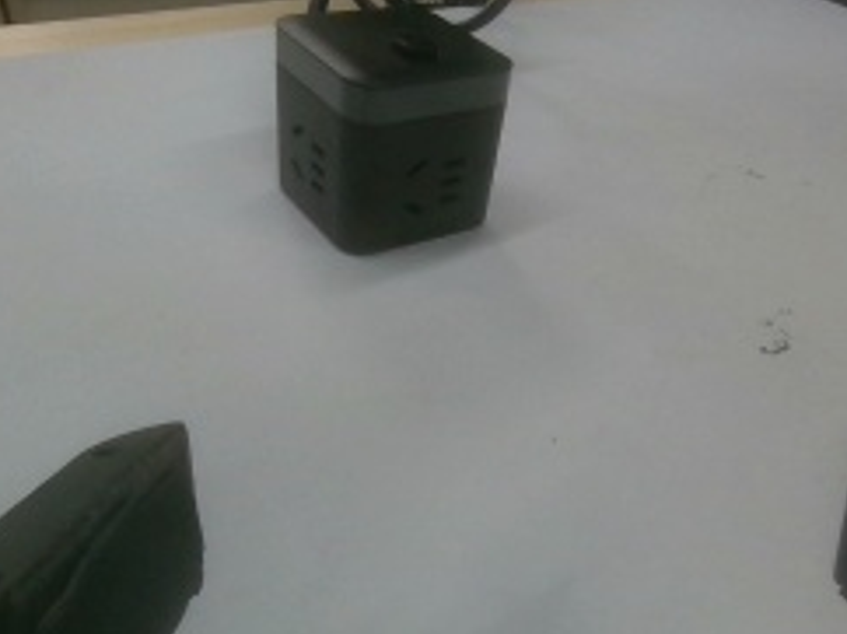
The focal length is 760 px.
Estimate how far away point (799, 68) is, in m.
0.450
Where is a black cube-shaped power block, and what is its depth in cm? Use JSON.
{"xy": [397, 82], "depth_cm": 21.5}
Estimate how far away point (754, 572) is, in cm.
17.8
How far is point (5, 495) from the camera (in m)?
0.165
